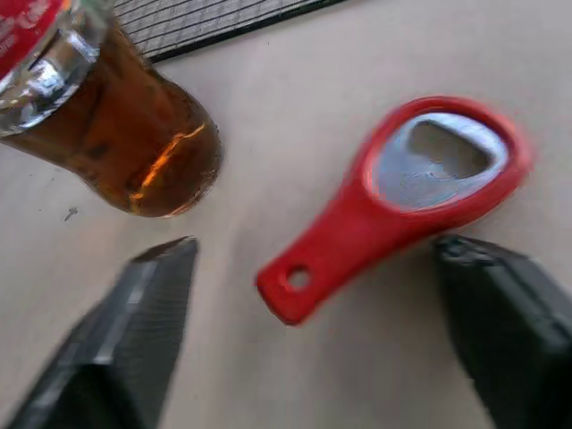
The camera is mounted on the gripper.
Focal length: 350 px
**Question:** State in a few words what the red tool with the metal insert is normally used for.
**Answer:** Opening bottles

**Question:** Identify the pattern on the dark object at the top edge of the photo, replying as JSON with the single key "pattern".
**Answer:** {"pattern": "grid"}

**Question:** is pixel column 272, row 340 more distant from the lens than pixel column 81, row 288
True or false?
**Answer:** False

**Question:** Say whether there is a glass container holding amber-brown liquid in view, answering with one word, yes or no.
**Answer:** Yes

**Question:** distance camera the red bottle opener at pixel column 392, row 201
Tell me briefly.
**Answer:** Its depth is about 9.9 centimeters.

